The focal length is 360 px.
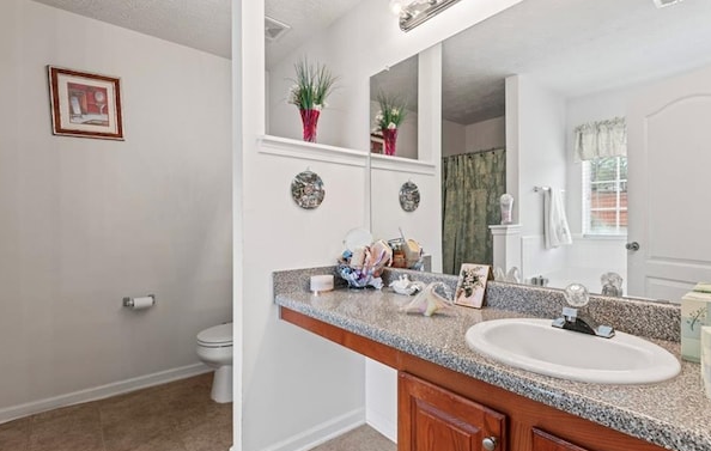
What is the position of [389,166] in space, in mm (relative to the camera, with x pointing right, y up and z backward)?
(196, 334, -2023)

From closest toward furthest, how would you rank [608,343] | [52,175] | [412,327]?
[608,343] < [412,327] < [52,175]

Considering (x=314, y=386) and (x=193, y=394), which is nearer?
(x=314, y=386)

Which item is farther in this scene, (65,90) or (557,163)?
(65,90)

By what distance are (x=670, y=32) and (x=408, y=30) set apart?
117 centimetres

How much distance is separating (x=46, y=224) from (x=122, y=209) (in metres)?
0.41

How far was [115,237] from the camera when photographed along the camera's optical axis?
8.11 ft

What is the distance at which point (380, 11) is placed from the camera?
207 centimetres

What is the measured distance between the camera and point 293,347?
182 cm

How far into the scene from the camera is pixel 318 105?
1.99 meters

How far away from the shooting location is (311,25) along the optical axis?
2.43m

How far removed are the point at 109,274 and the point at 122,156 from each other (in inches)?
32.3

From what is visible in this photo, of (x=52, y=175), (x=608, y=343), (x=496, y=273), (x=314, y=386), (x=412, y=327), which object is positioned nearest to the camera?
(x=608, y=343)

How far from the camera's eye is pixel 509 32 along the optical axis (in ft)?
4.79

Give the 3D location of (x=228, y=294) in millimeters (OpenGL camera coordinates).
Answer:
(-1041, -568, -2930)

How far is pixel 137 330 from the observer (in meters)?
2.55

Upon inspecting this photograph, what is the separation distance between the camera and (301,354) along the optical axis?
1.85m

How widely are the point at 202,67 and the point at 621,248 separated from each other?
2.98 metres

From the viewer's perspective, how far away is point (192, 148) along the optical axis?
2775mm

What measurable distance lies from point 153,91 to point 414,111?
6.41 feet

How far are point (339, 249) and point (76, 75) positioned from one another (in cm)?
208

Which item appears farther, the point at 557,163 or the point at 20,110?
the point at 20,110

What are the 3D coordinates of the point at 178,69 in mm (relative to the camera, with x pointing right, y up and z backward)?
(-1340, 1183, -2718)
